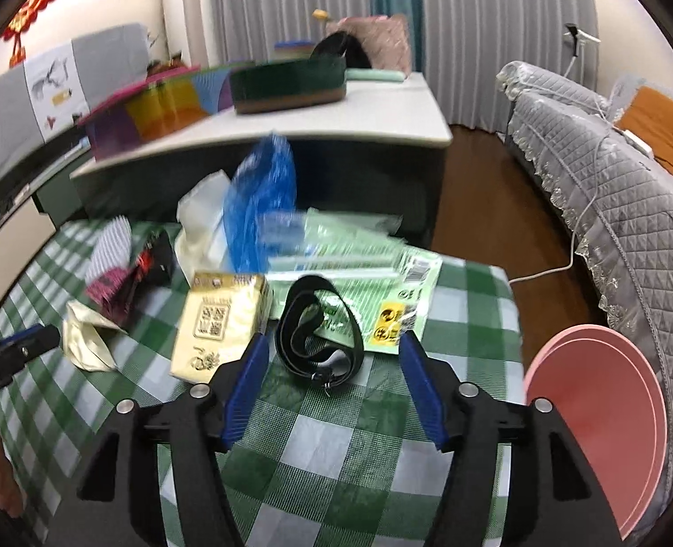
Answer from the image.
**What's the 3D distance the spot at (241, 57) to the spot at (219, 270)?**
2289 mm.

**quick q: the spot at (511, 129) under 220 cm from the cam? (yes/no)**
Yes.

